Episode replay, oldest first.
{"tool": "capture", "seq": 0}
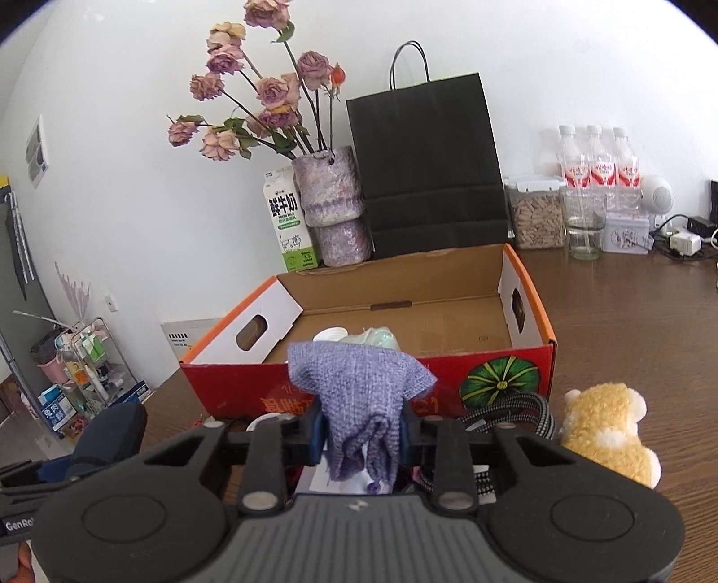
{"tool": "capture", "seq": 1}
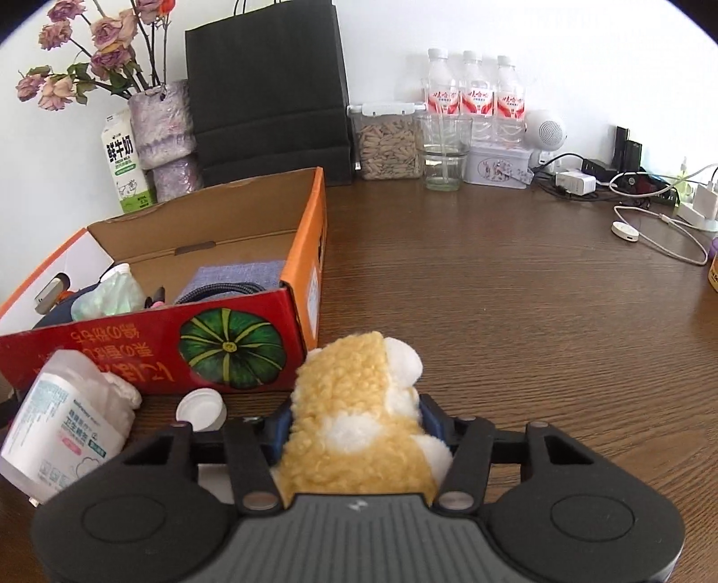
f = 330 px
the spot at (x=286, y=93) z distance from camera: 41cm
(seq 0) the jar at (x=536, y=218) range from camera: 51cm
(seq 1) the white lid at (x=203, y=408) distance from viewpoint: 17cm
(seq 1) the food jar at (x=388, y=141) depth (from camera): 46cm
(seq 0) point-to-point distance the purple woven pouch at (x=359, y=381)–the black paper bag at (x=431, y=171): 52cm
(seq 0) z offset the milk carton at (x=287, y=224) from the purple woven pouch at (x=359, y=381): 57cm
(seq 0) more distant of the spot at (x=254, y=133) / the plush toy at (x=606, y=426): the spot at (x=254, y=133)
